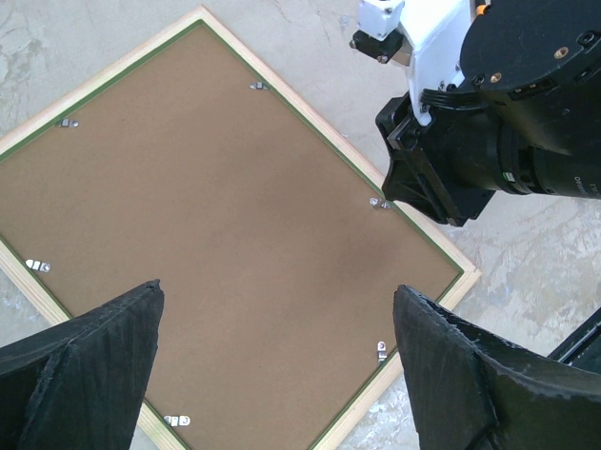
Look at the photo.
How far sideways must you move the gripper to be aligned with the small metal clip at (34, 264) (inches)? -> left: 9.6
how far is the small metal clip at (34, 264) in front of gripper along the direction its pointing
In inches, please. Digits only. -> 5.8
